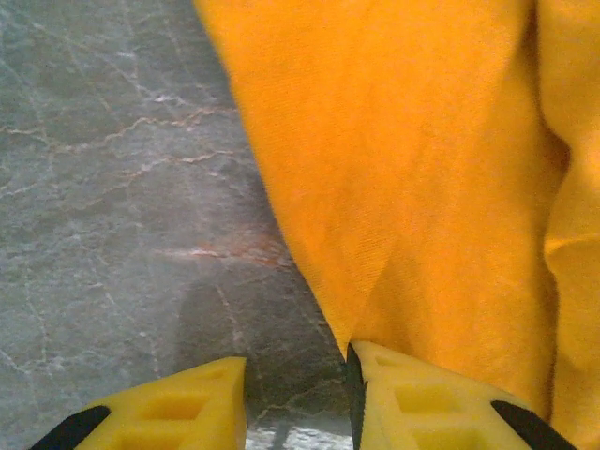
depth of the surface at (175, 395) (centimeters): 6.9
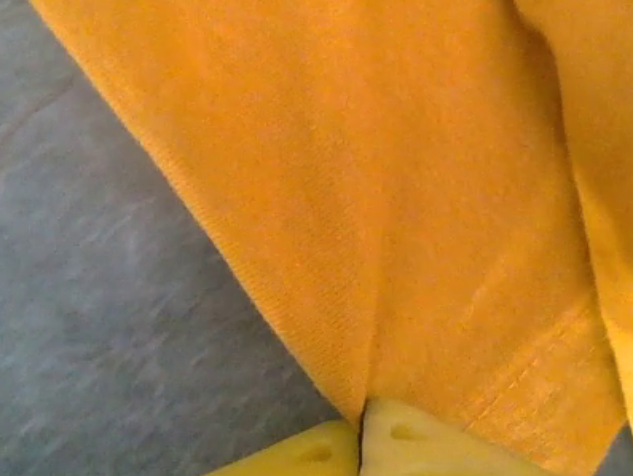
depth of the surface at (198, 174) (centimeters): 8.9
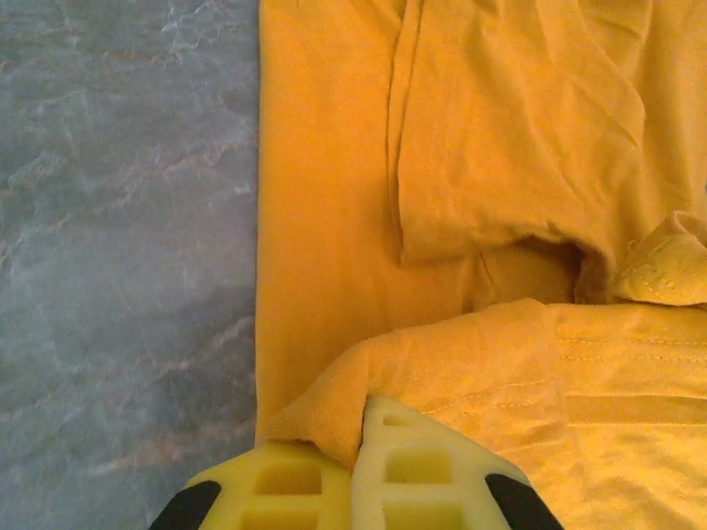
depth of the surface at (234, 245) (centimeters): 18.1
